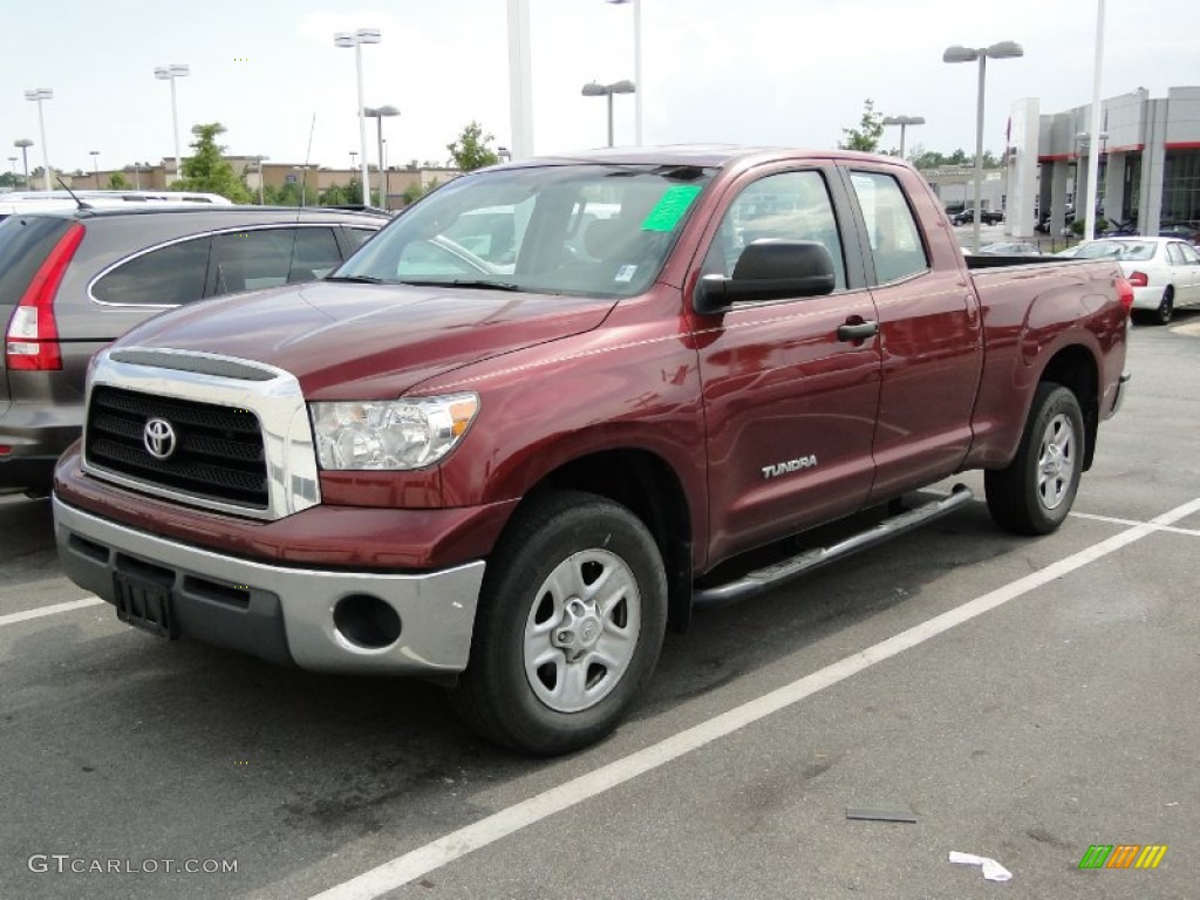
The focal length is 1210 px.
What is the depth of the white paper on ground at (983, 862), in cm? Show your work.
Edge pixels: (951, 851), (1011, 879)
Actual span: about 17.5 cm
Span in the image = sqrt((1011 - 951)^2 + (879 - 851)^2) = 66 px
Distance = focal length * actual span / span in the image = 1210 * 17.5 / 66 = 320.8 cm
